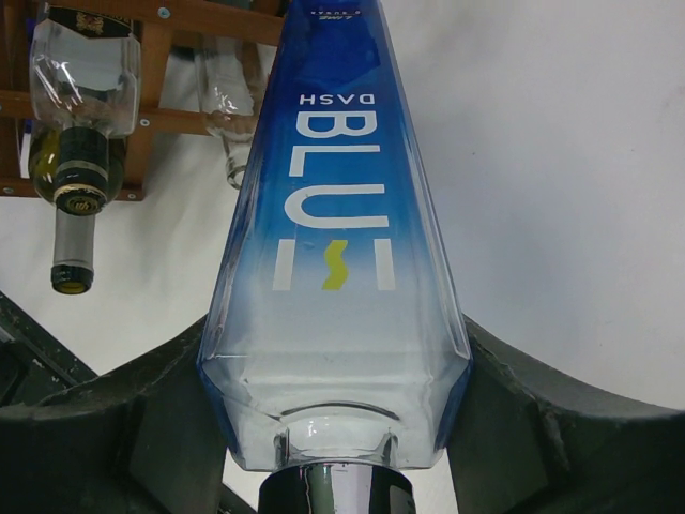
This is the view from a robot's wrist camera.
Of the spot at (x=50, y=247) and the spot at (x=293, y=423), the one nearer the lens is the spot at (x=293, y=423).
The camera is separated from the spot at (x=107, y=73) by 310 millimetres.
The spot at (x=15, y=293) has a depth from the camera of 493 millimetres.
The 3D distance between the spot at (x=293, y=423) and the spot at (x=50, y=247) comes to 504 millimetres.
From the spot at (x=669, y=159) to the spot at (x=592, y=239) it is 77 millimetres.
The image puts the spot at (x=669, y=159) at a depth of 313 millimetres.
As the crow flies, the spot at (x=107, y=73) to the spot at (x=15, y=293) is 312 millimetres.
